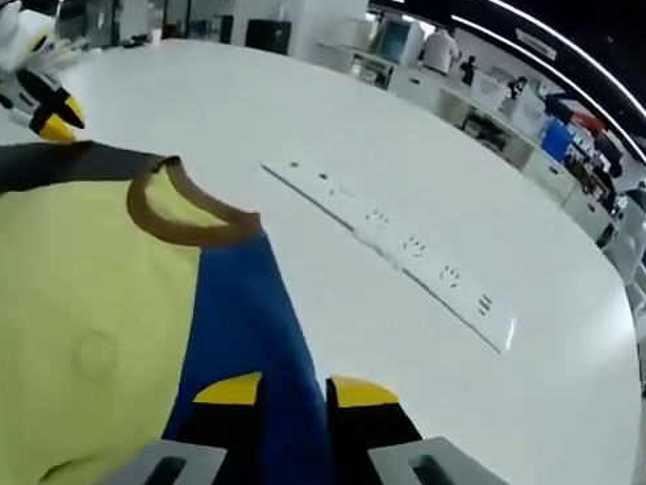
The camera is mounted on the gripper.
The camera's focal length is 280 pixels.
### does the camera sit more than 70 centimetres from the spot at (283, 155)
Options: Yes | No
No

